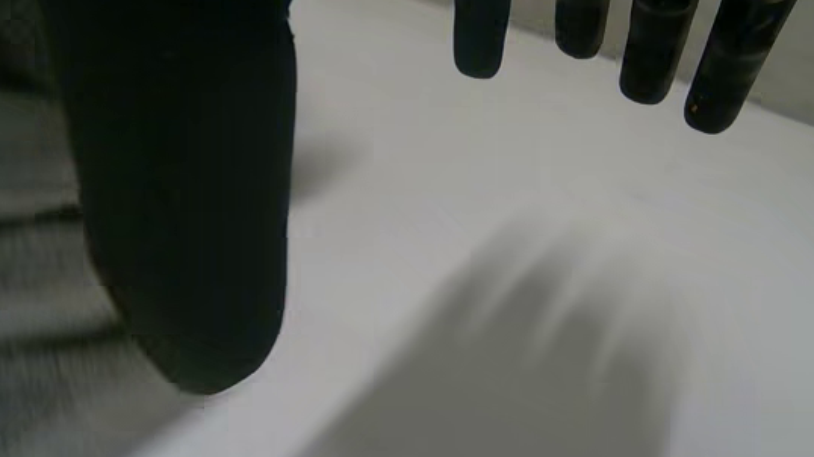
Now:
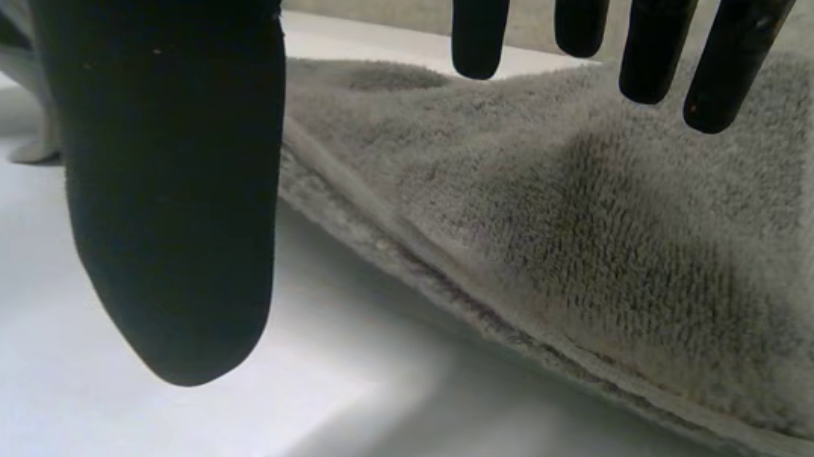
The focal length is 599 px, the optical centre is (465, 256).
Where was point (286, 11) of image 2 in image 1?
out of view
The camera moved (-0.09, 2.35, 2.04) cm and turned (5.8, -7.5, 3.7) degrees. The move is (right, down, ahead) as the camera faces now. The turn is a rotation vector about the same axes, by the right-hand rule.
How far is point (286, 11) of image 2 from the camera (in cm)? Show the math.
Match in image 1: out of view, so can't triangulate
Depth ≈ 87.5 cm
